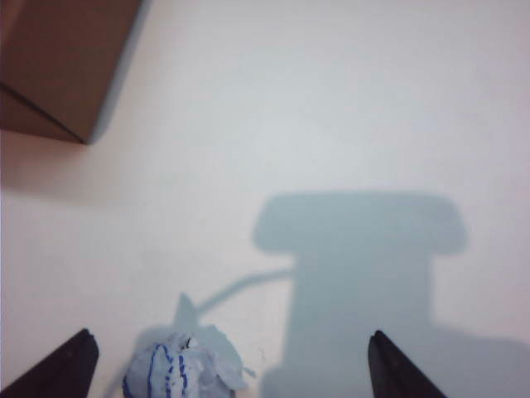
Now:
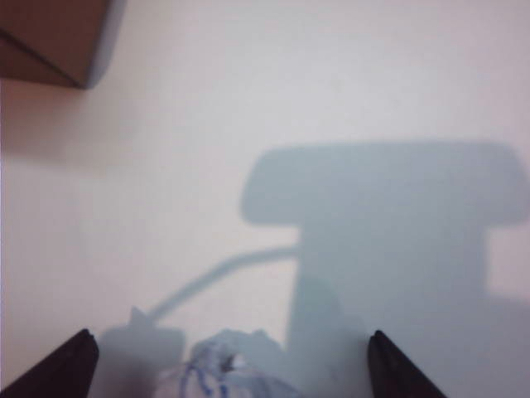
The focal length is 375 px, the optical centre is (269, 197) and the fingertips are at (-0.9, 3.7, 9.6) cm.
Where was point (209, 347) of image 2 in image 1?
[174, 335]
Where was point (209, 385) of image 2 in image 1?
[171, 355]
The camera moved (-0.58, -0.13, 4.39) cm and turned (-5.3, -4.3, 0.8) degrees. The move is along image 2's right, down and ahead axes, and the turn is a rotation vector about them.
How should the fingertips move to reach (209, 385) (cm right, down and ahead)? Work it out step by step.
Match in image 1: (171, 355)
Lens distortion: small
With the camera's turn undone = (171, 355) rotated by (5.3, 4.3, -0.8) degrees = (205, 315)
Parallax in y = 315 - 385 = -70 px
Pixels from centre = 315 - 197 = 118 px
Depth = (focal length · move down - pixels from centre · move ahead) / parallax = (375 · (-0.13) - 118 · 4.39) / (-70) = (-48.75 - 518.02) / (-70) = -566.77 / (-70) = 8.1 cm
Right of the camera = (x - centre x) · depth / focal length = (209 - 269) · 8.1 / 375 = -1.3 cm
Down from the camera = (y - centre y) · depth / focal length = (385 - 197) · 8.1 / 375 = 4.1 cm
From the fingertips = (right, down, depth) - fingertips = (-1.3, 4.1, 8.1) - (-0.9, 3.7, 9.6) = (-0.4, 0.4, -1.5) cm
Between the fingers? yes
